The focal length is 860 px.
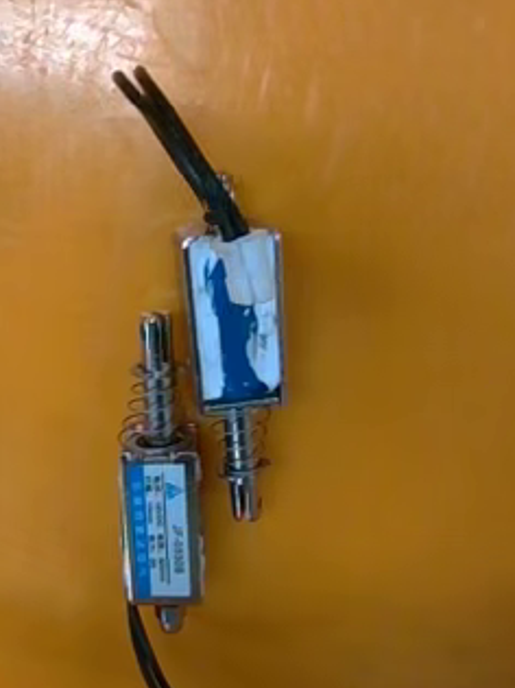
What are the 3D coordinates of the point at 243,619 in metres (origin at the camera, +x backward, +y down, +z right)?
(-0.170, 0.055, -0.003)

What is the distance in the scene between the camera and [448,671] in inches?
6.87

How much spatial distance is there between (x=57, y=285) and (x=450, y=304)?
7.0 cm

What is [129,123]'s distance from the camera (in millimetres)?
146

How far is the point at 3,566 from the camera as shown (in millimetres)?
165

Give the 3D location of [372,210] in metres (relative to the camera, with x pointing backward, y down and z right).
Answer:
(-0.151, -0.023, 0.019)

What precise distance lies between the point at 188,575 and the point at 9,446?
0.042 metres

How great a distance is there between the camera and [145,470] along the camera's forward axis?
0.479 feet

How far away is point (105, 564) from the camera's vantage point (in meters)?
0.166

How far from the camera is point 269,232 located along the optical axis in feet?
0.456

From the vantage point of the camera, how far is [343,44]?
0.145 metres

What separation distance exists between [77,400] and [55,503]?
22 mm

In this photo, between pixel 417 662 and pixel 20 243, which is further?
pixel 417 662

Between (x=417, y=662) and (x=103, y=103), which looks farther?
(x=417, y=662)

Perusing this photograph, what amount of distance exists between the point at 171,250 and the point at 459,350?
0.054m

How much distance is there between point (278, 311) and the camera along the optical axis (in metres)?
0.141

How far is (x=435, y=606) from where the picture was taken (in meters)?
0.171

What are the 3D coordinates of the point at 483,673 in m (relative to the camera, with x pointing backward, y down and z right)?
(-0.175, 0.066, 0.045)

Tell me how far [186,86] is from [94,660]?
0.113 m

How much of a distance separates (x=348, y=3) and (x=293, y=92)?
0.016 m

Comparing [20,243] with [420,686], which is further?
[420,686]
